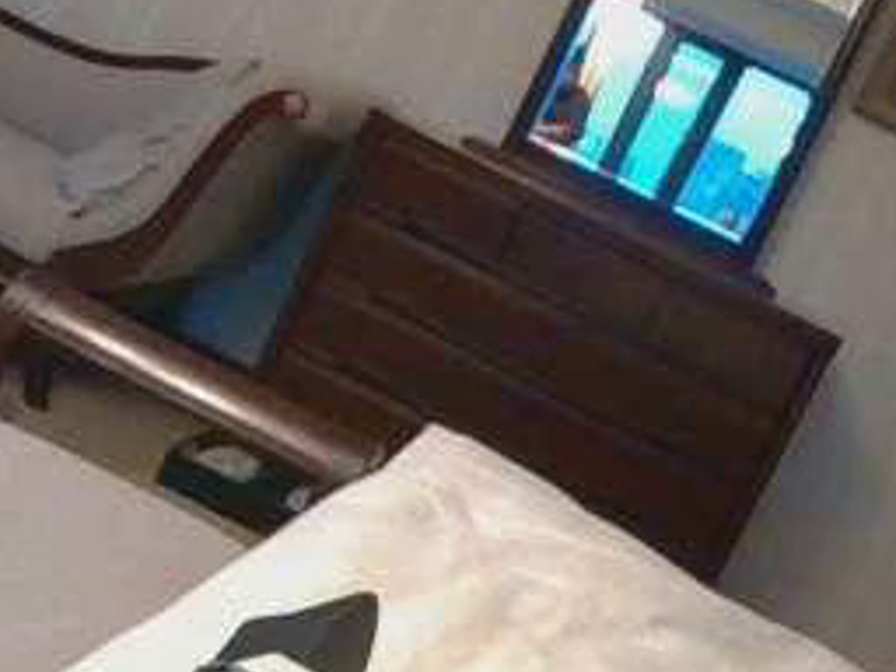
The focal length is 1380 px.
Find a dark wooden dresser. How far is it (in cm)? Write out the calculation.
Pixel: (467, 302)
Edge pixels: (320, 243), (783, 443)
Size in the image = sqrt((783 - 320)**2 + (443 - 243)**2) = 504 px
True size ~ 109.8 cm
Distance = focal length * true size / size in the image = 1380 * 109.8 / 504 = 300.6 cm
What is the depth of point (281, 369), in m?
3.04
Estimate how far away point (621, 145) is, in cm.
340.4
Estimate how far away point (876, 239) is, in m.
3.42
